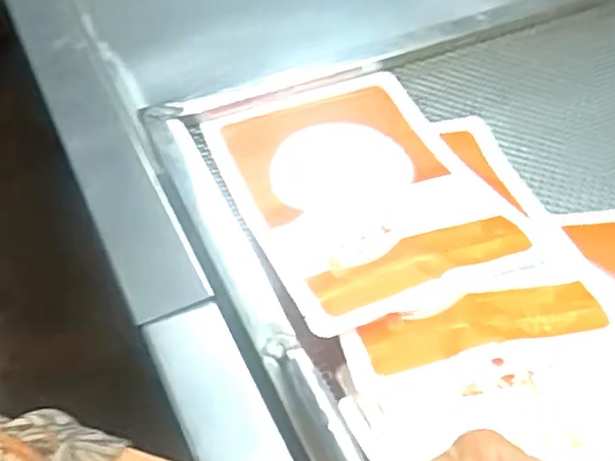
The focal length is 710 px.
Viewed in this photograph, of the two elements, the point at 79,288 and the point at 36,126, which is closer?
the point at 79,288

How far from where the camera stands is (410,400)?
0.40 m

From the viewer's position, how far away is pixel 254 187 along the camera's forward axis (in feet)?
1.74

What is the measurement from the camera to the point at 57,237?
1.44 metres

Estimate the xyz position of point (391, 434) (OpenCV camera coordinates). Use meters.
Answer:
(0.048, 0.117, 0.401)

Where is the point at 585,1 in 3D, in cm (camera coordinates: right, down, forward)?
(27.3, -22.4, 70.0)

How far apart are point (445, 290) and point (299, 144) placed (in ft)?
0.64

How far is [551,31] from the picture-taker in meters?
0.67

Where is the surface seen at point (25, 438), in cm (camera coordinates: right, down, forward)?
(-11.9, 8.8, 30.3)

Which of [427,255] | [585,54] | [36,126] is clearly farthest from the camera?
[36,126]

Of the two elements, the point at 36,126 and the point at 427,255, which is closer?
the point at 427,255

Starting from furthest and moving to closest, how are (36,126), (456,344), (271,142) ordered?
(36,126)
(271,142)
(456,344)

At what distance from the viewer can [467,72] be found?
63.1 cm

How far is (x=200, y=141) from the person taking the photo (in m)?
0.57

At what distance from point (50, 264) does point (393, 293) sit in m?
1.12

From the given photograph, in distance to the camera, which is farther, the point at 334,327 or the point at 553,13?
the point at 553,13

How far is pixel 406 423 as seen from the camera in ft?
1.31

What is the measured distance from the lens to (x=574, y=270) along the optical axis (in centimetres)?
44.5

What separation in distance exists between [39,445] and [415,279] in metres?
0.23

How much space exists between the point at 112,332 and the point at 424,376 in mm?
1037

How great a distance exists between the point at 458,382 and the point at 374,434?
0.06 meters

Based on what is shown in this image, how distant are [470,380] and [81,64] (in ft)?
1.43

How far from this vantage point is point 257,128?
1.914 ft
